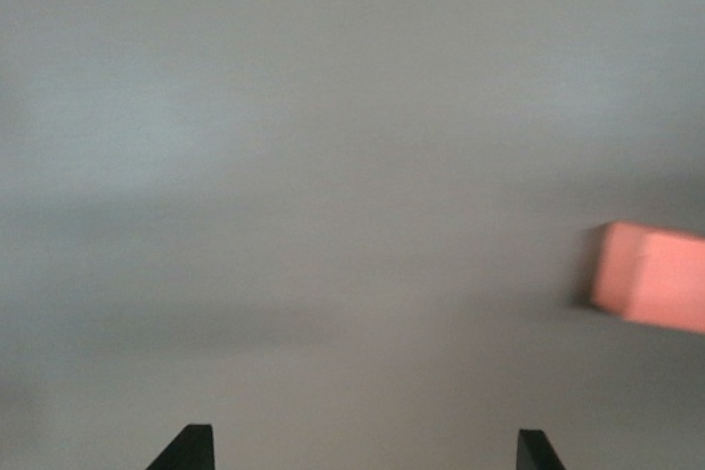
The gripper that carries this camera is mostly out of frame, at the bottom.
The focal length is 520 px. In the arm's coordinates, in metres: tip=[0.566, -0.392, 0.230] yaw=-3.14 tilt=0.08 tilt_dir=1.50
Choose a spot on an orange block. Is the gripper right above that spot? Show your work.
Orange block: at (663, 276)
Where the gripper would land: (386, 293)
Offset right in the image ~ 0.181 m
Offset up in the image ~ 0.022 m
Image right, in the arm's axes = (cos(yaw), sin(yaw)) = (cos(-3.14), sin(-3.14)) = (-1.000, -0.002)
Image up, in the arm's axes = (-sin(yaw), cos(yaw)) = (0.002, -1.000)
Move = offset right * image right + offset up * image up = 0.181 * (-1.000, -0.002) + 0.022 * (0.002, -1.000) = (-0.181, -0.022) m
Goal = tip + move = (0.566, -0.392) + (-0.181, -0.022) = (0.385, -0.414) m
Length of the move = sqrt((-0.181)**2 + (-0.022)**2) = 0.182 m
Lined up (within 0.02 m)? 0.182 >= 0.02, so no
